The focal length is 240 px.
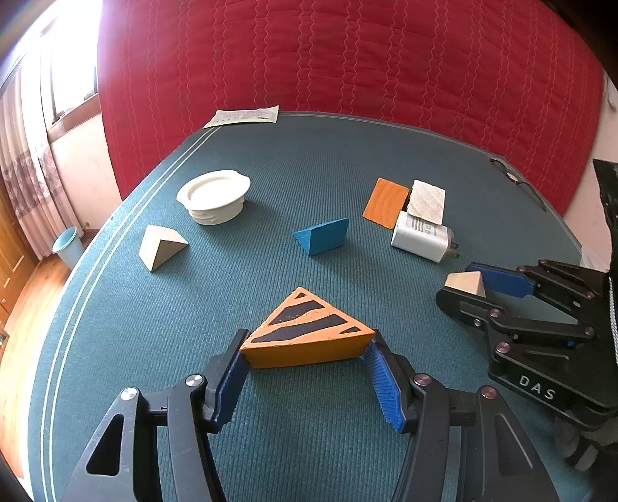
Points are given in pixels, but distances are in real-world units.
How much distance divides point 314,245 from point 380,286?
0.052 metres

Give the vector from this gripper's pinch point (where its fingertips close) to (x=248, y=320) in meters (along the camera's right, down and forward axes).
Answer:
(-0.035, -0.006, 0.003)

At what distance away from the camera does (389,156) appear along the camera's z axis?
30.4 cm

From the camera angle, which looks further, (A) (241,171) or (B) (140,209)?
(A) (241,171)

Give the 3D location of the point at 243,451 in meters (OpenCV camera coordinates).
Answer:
(-0.032, 0.086, 0.086)

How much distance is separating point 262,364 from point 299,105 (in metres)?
0.541

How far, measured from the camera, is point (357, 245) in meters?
0.178

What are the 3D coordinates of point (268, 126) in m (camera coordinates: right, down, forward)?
(-0.075, -0.257, 0.363)

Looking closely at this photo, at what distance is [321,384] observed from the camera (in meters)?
0.112

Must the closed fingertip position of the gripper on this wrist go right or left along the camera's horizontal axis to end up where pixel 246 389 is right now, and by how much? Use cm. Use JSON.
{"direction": "left", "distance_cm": 3.2}

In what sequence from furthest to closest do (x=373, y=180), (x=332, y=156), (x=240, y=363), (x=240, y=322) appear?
(x=332, y=156) > (x=373, y=180) > (x=240, y=322) > (x=240, y=363)

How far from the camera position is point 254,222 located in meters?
0.189

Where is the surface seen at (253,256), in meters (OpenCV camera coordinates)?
(-0.040, -0.010, 0.165)

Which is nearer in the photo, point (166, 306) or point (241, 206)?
point (166, 306)

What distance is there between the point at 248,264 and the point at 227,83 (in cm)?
51.2

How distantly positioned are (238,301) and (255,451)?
0.288 feet

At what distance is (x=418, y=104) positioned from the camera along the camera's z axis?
0.416m

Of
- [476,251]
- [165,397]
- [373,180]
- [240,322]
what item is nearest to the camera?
[165,397]

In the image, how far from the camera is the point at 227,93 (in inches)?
16.43

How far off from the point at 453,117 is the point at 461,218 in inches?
16.65

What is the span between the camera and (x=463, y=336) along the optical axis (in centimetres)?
13.1

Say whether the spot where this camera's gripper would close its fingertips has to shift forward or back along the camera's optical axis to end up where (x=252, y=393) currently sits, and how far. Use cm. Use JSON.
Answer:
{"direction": "back", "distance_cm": 2.4}

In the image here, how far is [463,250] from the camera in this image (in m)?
0.185

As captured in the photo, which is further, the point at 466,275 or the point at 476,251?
the point at 476,251

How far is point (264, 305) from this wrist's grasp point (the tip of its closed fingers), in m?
0.033

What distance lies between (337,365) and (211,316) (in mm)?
78

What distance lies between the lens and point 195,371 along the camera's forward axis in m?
0.110
